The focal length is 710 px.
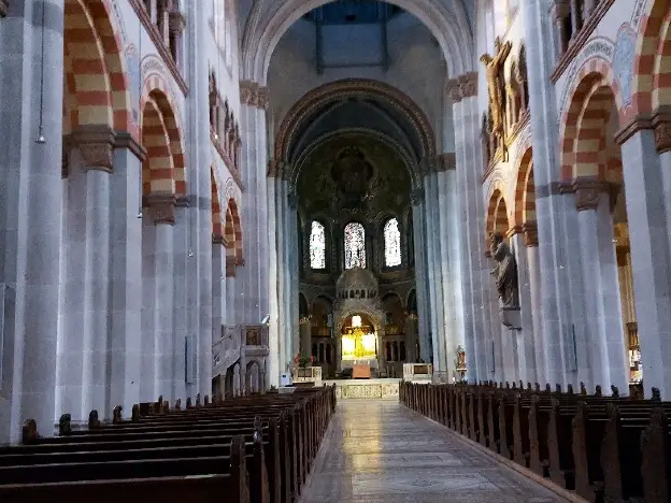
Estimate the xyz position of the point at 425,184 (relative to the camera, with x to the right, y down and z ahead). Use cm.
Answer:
(454, -339, 3608)

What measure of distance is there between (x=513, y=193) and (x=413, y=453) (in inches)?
442

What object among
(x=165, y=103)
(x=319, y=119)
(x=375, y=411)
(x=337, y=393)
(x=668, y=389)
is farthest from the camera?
(x=319, y=119)

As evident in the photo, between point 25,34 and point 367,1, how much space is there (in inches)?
1147

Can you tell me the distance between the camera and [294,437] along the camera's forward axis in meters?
7.15

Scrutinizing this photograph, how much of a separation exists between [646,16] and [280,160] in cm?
2464

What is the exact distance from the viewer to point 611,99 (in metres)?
14.7

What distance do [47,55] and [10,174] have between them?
152cm

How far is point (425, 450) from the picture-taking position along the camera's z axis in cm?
1070

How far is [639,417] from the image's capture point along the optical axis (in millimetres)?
6523

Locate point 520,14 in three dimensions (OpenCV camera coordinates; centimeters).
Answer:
(476, -608, 1842)

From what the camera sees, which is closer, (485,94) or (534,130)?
(534,130)

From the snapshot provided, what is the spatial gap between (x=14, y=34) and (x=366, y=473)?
20.6 feet

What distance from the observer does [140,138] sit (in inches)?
487

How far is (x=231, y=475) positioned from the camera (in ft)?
12.1

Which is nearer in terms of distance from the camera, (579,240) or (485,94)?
(579,240)

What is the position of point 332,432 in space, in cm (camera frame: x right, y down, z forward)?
(-6, 376, 1466)

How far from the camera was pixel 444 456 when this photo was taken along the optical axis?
9989 mm

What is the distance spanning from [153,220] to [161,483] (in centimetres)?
1189

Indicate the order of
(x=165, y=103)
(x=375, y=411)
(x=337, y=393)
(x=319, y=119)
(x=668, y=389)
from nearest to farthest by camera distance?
1. (x=668, y=389)
2. (x=165, y=103)
3. (x=375, y=411)
4. (x=337, y=393)
5. (x=319, y=119)

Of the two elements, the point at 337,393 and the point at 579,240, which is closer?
the point at 579,240

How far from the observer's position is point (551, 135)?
16.1 meters

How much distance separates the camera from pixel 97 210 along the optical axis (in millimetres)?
11329
